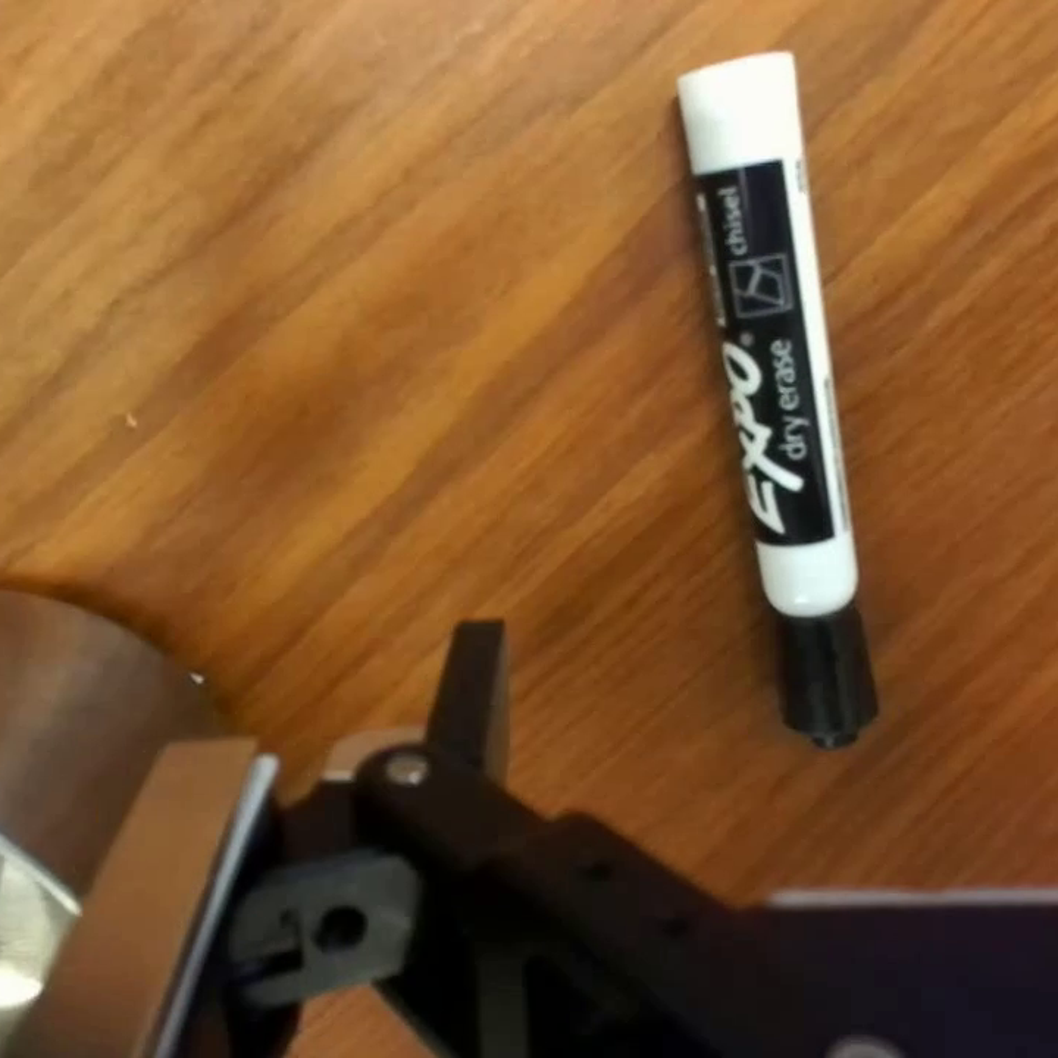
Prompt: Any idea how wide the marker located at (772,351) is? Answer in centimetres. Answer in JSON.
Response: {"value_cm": 1.9}

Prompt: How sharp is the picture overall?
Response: The picture is somewhat soft, though the large printed lettering is still readable.

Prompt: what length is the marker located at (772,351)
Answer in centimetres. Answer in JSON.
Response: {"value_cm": 12.4}

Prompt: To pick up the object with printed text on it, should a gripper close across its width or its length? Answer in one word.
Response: Width

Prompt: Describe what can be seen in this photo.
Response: A white Expo dry erase marker with a black cap lies on a brown wood-grain surface. Dark gripper parts fill the bottom of the view, and a shiny, rounded metallic object is partly visible at the lower left.

